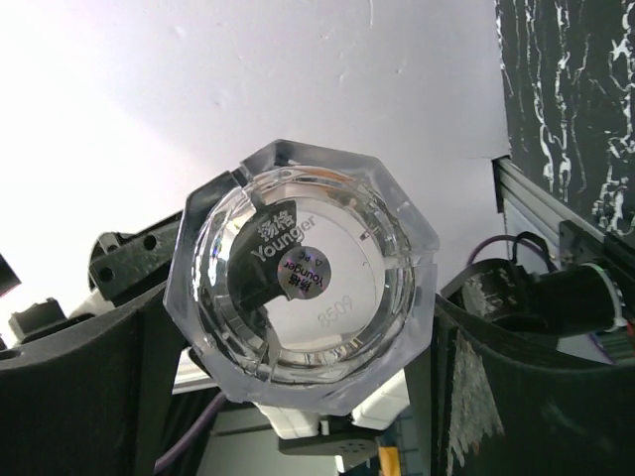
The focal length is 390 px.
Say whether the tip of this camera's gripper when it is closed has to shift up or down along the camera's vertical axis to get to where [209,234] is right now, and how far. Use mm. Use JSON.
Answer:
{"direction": "up", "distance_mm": 19}

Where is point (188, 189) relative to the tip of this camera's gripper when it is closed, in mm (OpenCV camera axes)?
(-214, -105, 517)

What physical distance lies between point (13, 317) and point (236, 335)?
0.176 m

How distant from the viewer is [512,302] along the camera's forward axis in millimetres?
331

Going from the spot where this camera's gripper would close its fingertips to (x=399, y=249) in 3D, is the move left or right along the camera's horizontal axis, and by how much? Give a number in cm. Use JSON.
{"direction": "right", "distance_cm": 2.9}

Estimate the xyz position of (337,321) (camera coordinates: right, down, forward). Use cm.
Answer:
(0.5, 2.1, 10.0)

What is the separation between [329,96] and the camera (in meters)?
0.582

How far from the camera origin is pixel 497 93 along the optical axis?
563mm

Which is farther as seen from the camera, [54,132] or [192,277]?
[54,132]

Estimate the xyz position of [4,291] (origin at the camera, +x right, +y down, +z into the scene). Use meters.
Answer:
(-0.626, 0.099, 0.770)

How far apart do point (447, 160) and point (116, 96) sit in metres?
0.527

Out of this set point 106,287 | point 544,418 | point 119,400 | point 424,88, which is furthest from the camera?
point 424,88

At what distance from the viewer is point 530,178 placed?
502 millimetres

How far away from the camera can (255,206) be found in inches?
3.85

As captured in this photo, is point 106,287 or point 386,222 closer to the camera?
point 386,222

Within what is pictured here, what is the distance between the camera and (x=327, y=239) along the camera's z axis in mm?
100

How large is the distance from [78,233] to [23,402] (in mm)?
773

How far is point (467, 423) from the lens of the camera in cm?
9.0

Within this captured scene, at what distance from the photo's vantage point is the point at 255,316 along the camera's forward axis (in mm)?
99

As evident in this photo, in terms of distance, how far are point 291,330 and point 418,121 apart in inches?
21.87

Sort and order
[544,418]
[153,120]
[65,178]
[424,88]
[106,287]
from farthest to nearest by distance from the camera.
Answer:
[65,178] → [153,120] → [424,88] → [106,287] → [544,418]

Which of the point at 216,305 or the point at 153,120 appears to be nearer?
the point at 216,305

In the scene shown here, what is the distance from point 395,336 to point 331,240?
29 millimetres

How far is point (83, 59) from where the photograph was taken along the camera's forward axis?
578 mm

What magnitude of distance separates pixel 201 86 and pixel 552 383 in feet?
2.044

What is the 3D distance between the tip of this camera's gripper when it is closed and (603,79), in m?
0.313

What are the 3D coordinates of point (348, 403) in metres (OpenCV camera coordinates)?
(0.007, 0.040, 0.095)
